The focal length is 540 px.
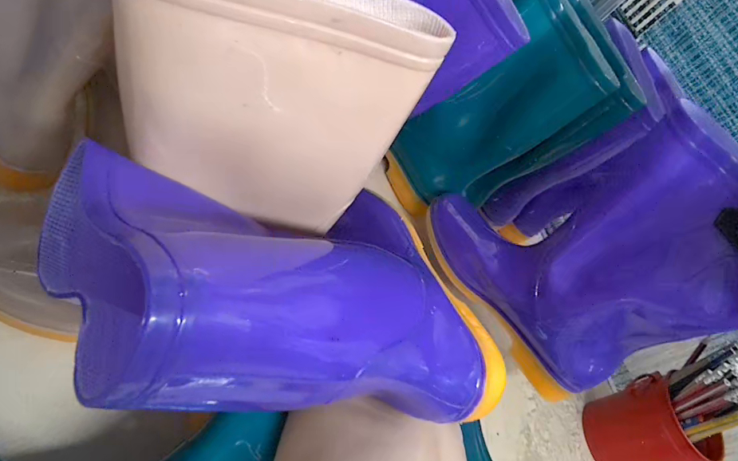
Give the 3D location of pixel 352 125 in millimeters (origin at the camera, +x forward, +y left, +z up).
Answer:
(294, 10, 55)

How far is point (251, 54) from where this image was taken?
0.255m

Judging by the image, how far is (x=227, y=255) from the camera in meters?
0.215

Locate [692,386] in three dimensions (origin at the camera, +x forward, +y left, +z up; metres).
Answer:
(0.604, -0.350, -0.156)

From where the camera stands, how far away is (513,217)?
0.740 metres

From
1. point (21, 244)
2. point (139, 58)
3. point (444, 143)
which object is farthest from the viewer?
point (444, 143)

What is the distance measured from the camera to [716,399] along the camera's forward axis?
0.581m

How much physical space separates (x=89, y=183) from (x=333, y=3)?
0.138 metres

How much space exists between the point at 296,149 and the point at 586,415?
0.579 metres

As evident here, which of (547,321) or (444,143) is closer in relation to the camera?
(547,321)

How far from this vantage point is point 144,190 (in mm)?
268

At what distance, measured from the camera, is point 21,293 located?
35.5 cm

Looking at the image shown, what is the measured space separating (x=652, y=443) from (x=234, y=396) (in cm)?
58.4

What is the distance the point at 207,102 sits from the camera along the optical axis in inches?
10.58

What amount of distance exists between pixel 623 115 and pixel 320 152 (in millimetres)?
393

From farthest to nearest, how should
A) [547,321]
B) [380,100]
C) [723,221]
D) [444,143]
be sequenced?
[444,143]
[547,321]
[723,221]
[380,100]

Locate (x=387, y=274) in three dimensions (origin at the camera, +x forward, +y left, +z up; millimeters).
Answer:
(303, -9, -22)

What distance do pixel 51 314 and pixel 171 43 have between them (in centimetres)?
21.8

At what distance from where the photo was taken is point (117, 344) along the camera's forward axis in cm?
17.5

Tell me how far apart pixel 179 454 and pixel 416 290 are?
0.163 m

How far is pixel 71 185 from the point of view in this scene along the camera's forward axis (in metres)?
0.252

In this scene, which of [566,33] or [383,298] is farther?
[566,33]

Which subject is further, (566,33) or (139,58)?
(566,33)
